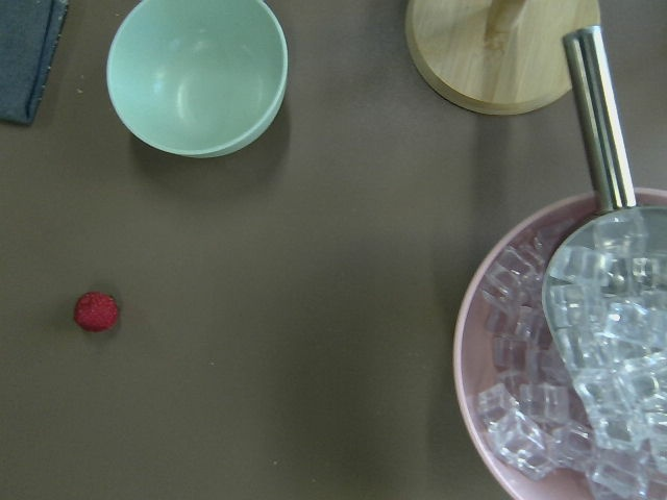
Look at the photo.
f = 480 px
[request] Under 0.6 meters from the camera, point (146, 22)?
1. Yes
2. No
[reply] 1
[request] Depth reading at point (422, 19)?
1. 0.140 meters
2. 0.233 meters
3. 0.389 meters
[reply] 3
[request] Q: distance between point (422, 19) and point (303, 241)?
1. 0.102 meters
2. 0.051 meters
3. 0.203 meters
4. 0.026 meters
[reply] 3
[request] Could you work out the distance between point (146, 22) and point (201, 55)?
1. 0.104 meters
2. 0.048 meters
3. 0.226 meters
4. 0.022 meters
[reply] 2
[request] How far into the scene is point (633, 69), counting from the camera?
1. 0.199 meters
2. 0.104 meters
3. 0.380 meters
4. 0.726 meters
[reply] 3
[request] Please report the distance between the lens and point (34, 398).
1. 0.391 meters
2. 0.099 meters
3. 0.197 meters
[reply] 1
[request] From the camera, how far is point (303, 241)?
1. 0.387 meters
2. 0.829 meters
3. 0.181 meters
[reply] 1
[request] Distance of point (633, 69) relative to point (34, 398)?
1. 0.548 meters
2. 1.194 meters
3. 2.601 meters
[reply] 1
